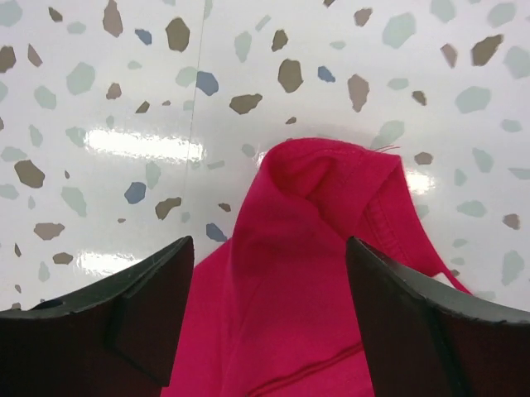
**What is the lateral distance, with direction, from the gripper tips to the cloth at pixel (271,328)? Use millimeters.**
Right 1 millimeter.

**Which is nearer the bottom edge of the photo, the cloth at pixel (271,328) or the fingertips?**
The cloth at pixel (271,328) is closer to the bottom edge than the fingertips.

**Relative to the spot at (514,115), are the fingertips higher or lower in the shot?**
The fingertips are lower in the shot.

